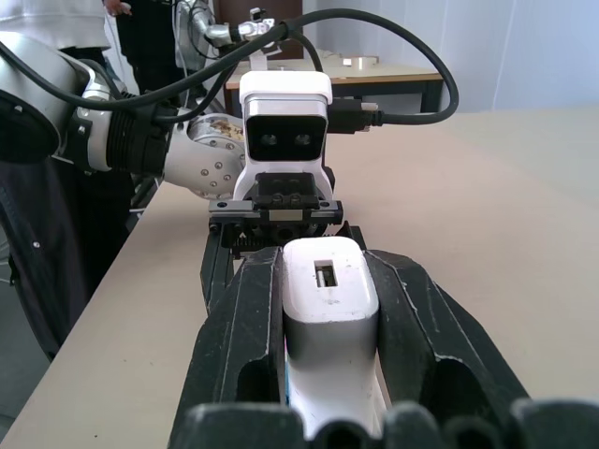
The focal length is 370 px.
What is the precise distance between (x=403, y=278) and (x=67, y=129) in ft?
0.83

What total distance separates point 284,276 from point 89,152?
22.4 cm

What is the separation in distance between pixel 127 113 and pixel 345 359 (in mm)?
236

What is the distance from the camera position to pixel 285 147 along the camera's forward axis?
0.20 meters

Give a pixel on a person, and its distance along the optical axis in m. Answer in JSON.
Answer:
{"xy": [47, 234], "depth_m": 0.796}

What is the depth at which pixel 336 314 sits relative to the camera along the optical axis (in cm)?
7.9

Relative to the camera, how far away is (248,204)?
0.686 feet

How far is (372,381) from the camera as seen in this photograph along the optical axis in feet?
0.30

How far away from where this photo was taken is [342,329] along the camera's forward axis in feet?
0.26

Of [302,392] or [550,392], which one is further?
[550,392]

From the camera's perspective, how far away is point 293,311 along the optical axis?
8.0 cm

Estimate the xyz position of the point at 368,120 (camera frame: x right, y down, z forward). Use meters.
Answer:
(0.041, -0.057, 0.203)

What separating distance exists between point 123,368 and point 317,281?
159mm

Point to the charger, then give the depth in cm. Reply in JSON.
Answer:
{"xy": [329, 298], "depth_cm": 8.3}

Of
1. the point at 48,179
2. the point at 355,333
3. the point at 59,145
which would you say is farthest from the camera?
the point at 48,179

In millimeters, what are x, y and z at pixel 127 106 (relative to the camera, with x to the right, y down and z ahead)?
(-89, -63, 196)

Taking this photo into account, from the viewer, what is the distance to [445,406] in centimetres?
6.2

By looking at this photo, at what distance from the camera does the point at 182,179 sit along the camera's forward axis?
0.28m

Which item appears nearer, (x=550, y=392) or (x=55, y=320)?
(x=550, y=392)
